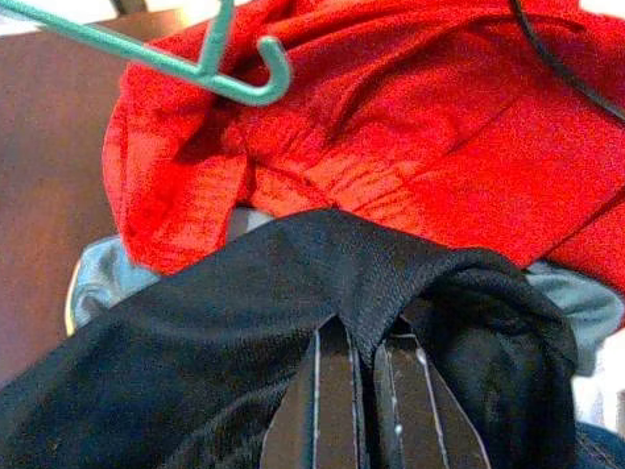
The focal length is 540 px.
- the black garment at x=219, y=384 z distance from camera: 0.118 meters.
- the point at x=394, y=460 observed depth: 0.067 meters.
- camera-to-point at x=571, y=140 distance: 0.258 meters.
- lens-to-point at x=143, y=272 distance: 0.260 meters.
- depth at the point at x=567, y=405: 0.103 meters.
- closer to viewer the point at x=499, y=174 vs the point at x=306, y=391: The point at x=306, y=391.
